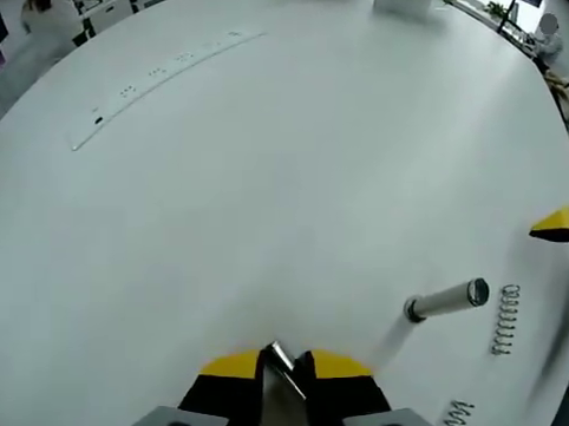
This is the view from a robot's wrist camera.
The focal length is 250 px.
Tell me the distance between the camera and the spot at pixel x=224, y=319.
Somewhere near 12.6cm.
What depth does the camera see the spot at pixel x=181, y=80 at?
Roughly 23.4cm from the viewpoint.
Estimate how far from the lens the spot at pixel x=423, y=220 is.
Estimated at 15.5cm.
depth check: the spot at pixel x=150, y=58 beyond the spot at pixel x=361, y=346? True or false?
True
Depth estimate for the spot at pixel x=174, y=52, please.
Close to 27.7cm.
depth from camera for the spot at pixel x=149, y=251
Maybe 14.4cm.
Please compute the straight-line distance between the spot at pixel x=174, y=52 and the spot at pixel x=224, y=319.
Somewhere around 34.9cm.
